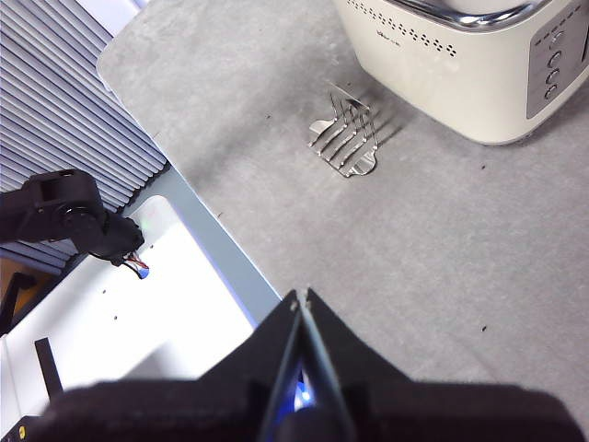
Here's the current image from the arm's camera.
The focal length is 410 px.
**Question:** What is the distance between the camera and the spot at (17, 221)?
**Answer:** 43 centimetres

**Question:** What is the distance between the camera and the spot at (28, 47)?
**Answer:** 128 centimetres

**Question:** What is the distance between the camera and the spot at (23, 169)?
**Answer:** 147 centimetres

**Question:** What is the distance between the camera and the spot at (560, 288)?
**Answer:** 36 centimetres

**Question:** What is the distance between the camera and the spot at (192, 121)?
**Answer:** 65 centimetres

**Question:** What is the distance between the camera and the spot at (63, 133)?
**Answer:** 149 centimetres

